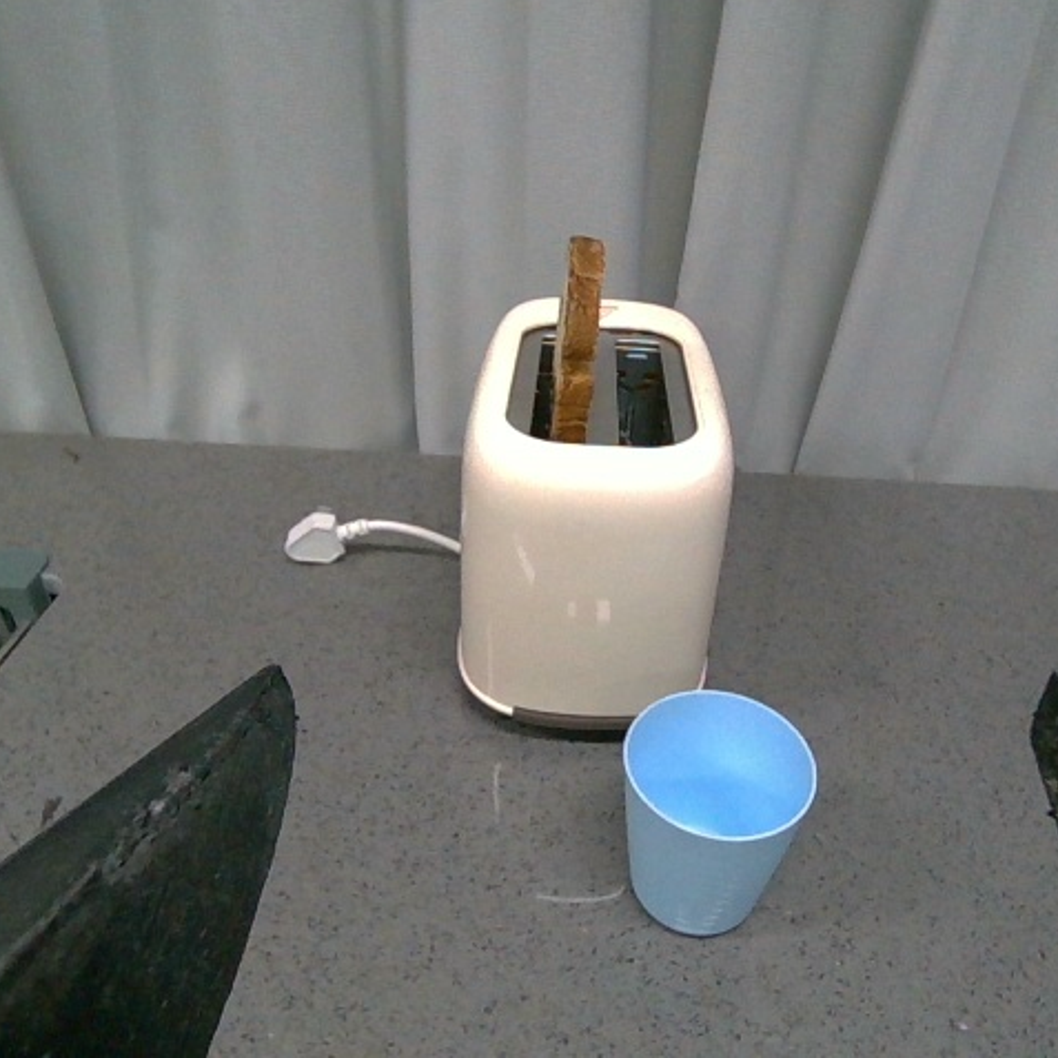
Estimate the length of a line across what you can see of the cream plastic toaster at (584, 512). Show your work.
True size ≈ 12.2 cm
Endpoints: (462, 505), (725, 522)
Apparent size = √((725 - 462)² + (522 - 505)²) = 264 px
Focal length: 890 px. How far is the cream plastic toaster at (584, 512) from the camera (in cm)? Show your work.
Depth = focal length × true size / apparent size = 890 × 12.2 / 264 = 41.1 cm
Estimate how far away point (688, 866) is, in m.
0.34
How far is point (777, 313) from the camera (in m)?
0.64
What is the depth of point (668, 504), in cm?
39.1
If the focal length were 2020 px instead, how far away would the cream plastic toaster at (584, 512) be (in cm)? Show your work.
Depth = focal length × true size / apparent size = 2020 × 12.2 / 264 = 93.3 cm
